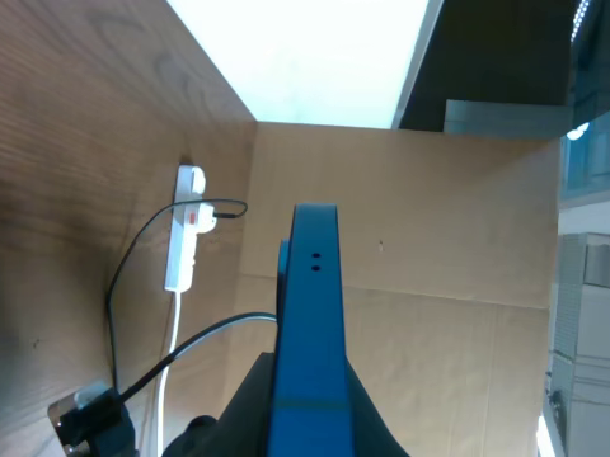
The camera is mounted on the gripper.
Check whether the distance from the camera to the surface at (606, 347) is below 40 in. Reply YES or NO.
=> NO
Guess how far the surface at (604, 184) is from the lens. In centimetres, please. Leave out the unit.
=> 243.0
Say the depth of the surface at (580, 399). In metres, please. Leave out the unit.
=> 2.661
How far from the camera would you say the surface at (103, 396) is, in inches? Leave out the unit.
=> 12.0
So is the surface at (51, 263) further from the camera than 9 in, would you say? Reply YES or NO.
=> YES
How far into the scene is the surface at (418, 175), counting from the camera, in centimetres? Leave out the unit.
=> 102.2
